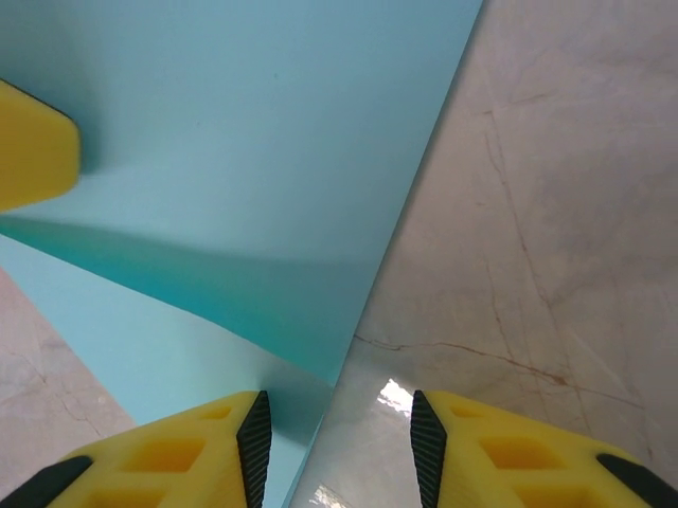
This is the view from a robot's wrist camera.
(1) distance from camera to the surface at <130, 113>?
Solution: 12.2 cm.
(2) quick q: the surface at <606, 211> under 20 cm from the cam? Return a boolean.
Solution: True
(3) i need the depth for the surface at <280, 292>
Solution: 11.7 cm.
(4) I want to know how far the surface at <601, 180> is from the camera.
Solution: 7.9 cm.
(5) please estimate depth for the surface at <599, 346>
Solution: 8.2 cm.
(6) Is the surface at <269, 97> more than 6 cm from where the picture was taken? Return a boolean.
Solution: True
